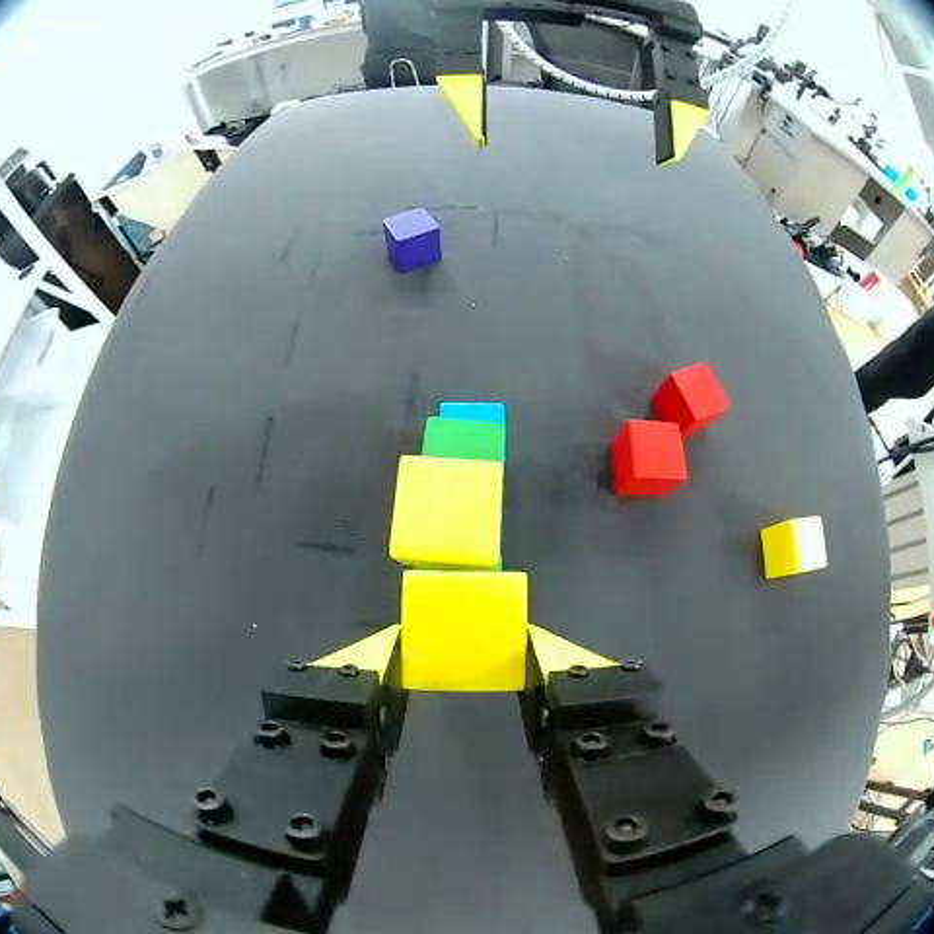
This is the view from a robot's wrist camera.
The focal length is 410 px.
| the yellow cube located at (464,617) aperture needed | 3.2 cm |
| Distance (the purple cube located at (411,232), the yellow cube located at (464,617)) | 23.5 cm |
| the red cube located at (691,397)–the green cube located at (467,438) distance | 12.9 cm |
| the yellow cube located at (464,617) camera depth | 10.0 cm |
